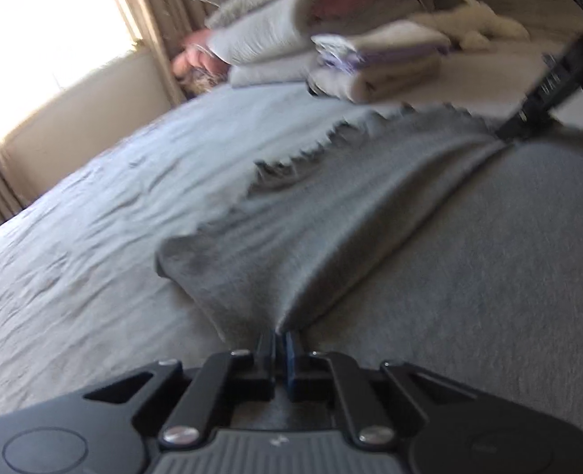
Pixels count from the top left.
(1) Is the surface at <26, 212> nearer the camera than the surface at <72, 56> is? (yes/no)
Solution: yes
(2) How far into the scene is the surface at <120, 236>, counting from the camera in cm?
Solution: 38.3 cm
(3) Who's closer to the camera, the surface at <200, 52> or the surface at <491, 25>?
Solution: the surface at <491, 25>
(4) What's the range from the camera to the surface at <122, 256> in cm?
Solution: 33.3 cm
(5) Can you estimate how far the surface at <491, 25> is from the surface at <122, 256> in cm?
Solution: 91.7 cm
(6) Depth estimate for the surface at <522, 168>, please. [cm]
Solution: 21.5 cm
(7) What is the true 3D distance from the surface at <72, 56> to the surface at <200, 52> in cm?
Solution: 115.9 cm
